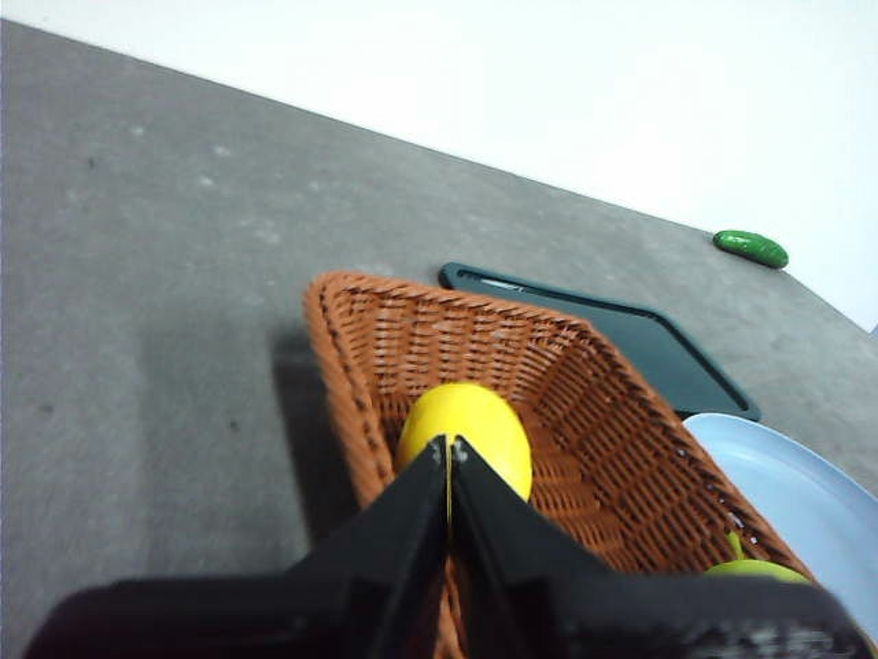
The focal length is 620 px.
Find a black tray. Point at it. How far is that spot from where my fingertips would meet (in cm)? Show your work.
Where the fingertips would meet: pixel (448, 456), depth ≈ 13.3 cm
Black tray: pixel (690, 380), depth ≈ 54.3 cm
Ahead = object depth - fingertip depth = 54.3 - 13.3 = 41.0 cm
Right of the fingertips ≈ 21.0 cm
Down from the fingertips ≈ 1.7 cm
Total distance = √(ahead² + right² + down²) = √(41.0² + 21.0² + 1.7²) = 46.1 cm
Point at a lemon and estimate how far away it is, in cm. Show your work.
Position in the image: (458, 408)
Edge pixels: (406, 420), (529, 448)
Apparent size = √((529 - 406)² + (448 - 420)²) = 126 px
Real size ≈ 5.4 cm
Depth = focal length · real size / apparent size = 620 · 5.4 / 126 = 26.6 cm
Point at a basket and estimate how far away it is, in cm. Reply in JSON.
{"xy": [626, 481], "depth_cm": 33.3}
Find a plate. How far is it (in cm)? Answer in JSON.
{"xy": [825, 515], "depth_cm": 44.7}
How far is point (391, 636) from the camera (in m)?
0.075
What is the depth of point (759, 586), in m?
0.056
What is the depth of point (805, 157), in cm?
98.7
